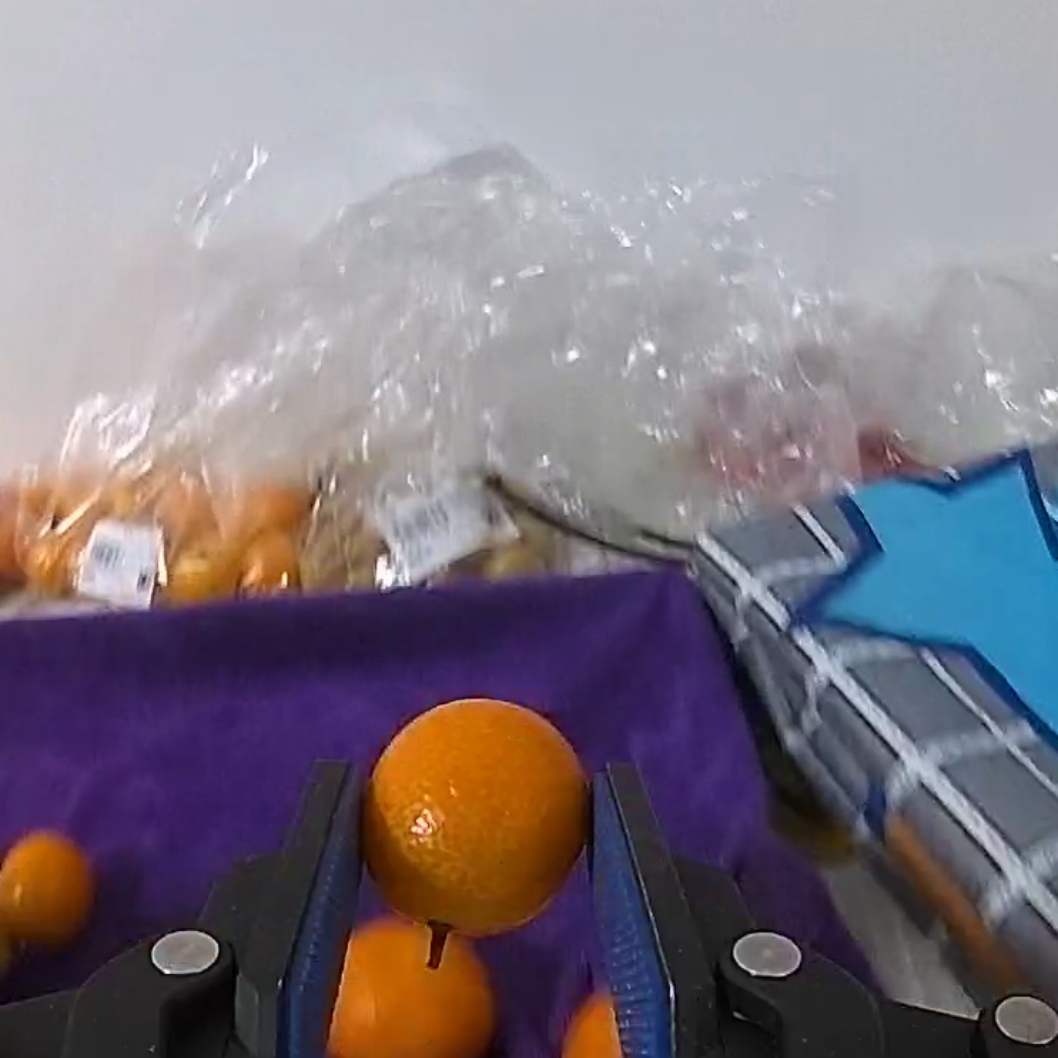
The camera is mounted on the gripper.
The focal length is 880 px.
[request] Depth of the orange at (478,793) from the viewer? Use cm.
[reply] It's 11 cm away.
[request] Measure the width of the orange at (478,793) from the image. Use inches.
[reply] The orange at (478,793): about 1 in.
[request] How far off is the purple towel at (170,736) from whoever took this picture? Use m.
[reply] Maybe 0.32 m.
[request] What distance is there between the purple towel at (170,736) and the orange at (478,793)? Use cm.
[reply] That's roughly 24 cm.
